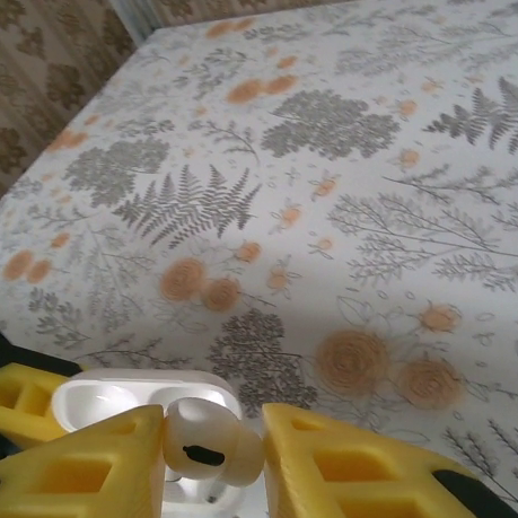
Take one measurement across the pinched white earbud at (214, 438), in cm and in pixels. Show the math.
Physical size ≈ 1.4 cm
Edge pixels: (208, 478), (220, 406)
Size in pixels = √((220 - 208)² + (478 - 406)²) = 73 px
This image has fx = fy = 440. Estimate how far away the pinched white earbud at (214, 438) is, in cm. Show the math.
Depth = focal length × physical size / size in pixels = 440 × 1.4 / 73 = 8.4 cm
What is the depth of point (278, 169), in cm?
37.8
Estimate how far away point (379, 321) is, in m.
0.260
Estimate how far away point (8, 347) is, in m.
0.161
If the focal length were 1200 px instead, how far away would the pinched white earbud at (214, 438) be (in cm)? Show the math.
Depth = focal length × physical size / size in pixels = 1200 × 1.4 / 73 = 23.0 cm
